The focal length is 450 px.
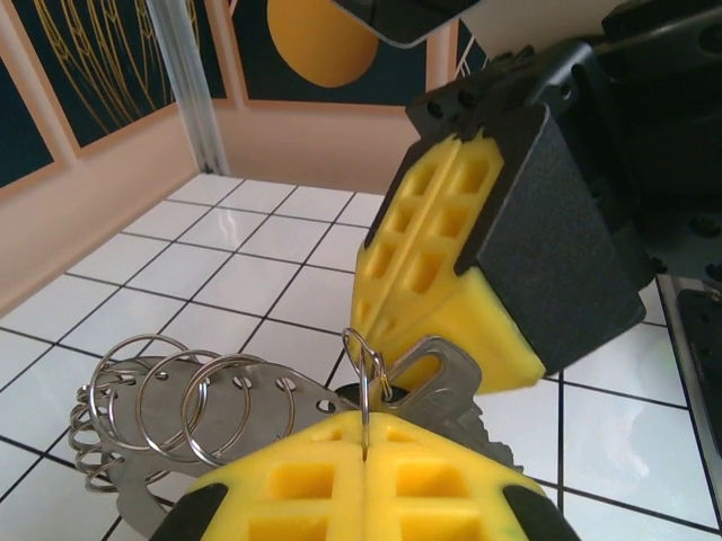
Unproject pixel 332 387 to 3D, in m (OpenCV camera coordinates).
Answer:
(-0.024, 0.104, 0.405)

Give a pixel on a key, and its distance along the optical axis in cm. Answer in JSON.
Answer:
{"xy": [449, 370], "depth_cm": 9.9}

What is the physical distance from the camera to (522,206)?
0.291 ft

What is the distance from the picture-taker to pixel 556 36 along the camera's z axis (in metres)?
0.122

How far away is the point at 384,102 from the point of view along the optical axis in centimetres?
68.3

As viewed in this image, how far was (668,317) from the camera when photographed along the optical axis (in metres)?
0.451

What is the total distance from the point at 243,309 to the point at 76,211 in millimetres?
324

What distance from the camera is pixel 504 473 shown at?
6.7 cm

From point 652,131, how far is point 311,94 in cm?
68.1

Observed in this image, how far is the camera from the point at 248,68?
28.62 inches

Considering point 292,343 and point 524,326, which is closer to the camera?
point 524,326

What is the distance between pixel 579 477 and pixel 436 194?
311 millimetres

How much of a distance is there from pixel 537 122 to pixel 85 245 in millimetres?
685

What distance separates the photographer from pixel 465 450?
0.243 feet

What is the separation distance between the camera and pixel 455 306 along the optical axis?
0.090 metres

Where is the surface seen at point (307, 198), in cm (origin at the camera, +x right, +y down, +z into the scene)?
(-7.9, -11.4, 69.0)

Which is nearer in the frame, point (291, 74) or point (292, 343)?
point (292, 343)

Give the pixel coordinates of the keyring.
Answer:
(363, 374)

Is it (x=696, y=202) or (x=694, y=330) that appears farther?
(x=694, y=330)
